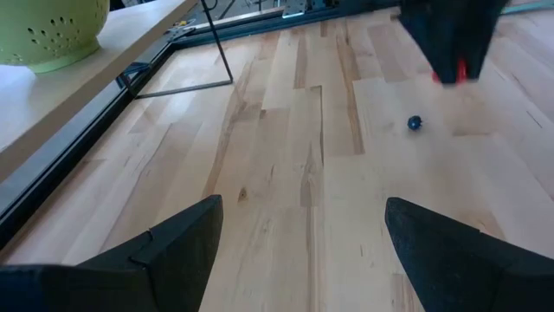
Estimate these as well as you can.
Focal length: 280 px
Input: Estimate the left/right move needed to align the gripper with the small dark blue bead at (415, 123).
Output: 13.1 cm right
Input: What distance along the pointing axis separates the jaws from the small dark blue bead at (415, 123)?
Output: 18.9 cm
